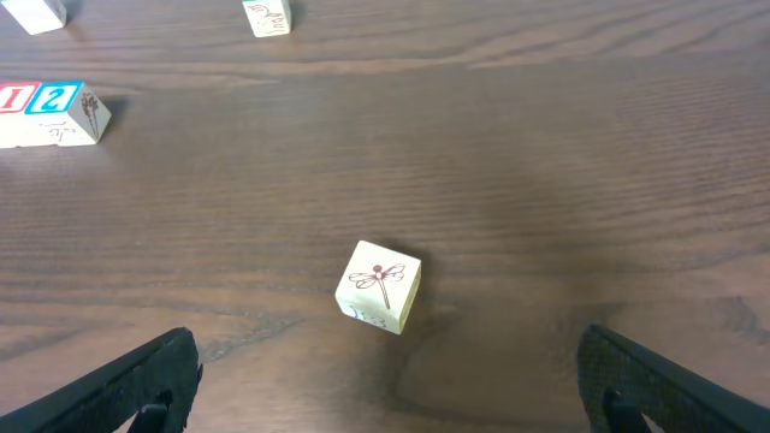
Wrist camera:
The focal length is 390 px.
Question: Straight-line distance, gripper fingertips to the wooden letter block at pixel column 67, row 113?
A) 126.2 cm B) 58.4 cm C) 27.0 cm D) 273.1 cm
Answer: C) 27.0 cm

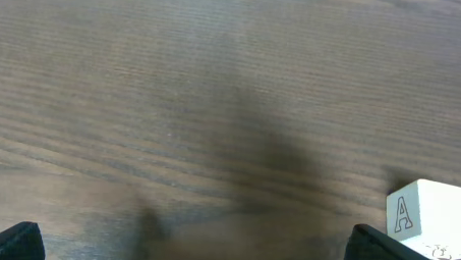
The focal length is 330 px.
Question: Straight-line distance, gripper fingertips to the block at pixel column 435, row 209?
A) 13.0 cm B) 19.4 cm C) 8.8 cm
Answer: A) 13.0 cm

